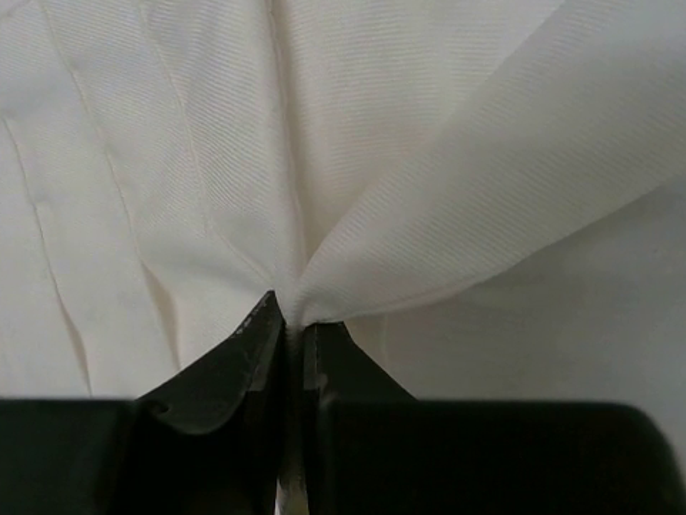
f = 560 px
If you measured from the camera, would the point at (60, 147) or the point at (505, 308) be closer?
Of the point at (60, 147) and the point at (505, 308), the one in front from the camera's view is the point at (505, 308).

Depth of the point at (151, 129) from the viewer?
The camera sees the point at (151, 129) at a depth of 17.7 cm.

Say whether the point at (253, 325) is located less than 20 cm from the camera that shot this. Write 1 for yes and 0 for no.
1

